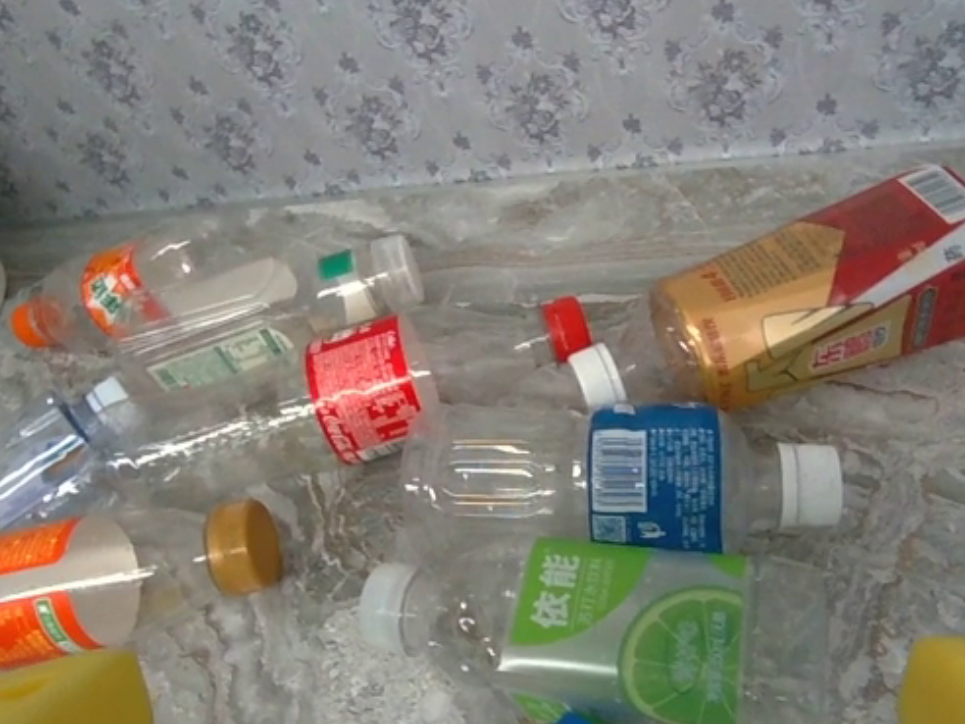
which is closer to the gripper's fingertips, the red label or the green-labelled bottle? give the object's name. the green-labelled bottle
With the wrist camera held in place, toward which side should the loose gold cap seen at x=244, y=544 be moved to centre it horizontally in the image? right
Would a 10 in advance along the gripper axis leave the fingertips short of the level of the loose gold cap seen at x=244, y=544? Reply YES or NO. NO
